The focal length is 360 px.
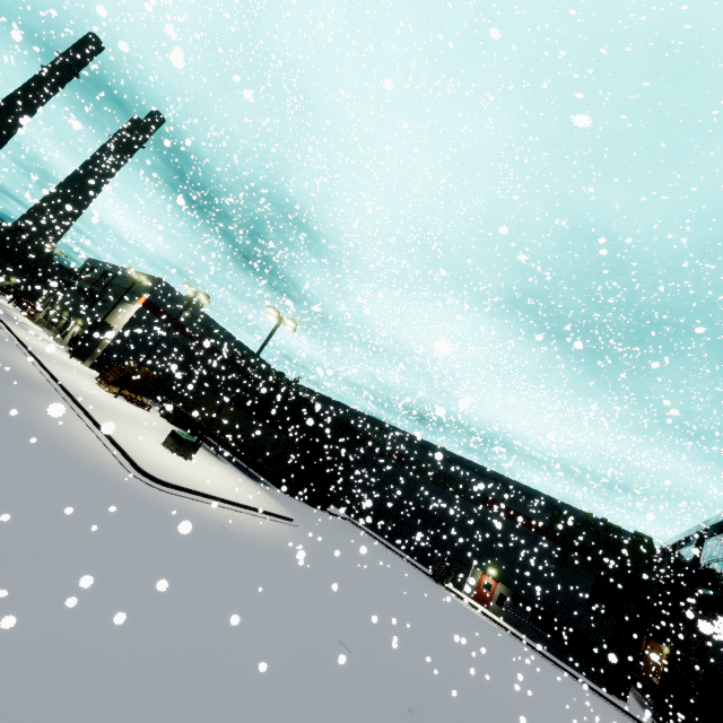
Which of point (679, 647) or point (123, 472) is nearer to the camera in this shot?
point (123, 472)

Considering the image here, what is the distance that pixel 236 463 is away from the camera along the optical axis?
103 ft

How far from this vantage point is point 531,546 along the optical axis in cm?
3116

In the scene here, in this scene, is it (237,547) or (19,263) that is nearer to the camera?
(237,547)

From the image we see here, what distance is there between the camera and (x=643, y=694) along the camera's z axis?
35906 millimetres

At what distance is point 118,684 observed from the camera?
521 cm

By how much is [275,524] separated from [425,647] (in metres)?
8.91

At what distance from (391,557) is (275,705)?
85.2ft

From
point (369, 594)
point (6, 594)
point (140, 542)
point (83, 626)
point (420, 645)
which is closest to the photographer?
point (6, 594)

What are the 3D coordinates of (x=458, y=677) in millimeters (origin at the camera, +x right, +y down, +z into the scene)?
(3457, 11300, 12938)

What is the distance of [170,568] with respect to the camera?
8969 mm

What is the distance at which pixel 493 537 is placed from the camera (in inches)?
1287

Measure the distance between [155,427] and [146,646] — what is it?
68.5 ft

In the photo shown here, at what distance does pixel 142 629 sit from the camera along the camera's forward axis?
6500 mm

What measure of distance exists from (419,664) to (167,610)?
9.04 meters

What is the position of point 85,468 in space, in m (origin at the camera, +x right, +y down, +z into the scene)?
(-9.13, 3.53, 11.95)

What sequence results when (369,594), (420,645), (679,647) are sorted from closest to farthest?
(420,645)
(369,594)
(679,647)

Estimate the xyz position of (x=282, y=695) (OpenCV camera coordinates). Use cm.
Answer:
(-150, 640, 693)

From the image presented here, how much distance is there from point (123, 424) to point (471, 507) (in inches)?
1173

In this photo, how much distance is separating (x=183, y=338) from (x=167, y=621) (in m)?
37.9

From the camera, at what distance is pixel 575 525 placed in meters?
30.5

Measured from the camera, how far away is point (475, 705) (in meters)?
11.5

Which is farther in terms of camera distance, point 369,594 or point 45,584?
point 369,594
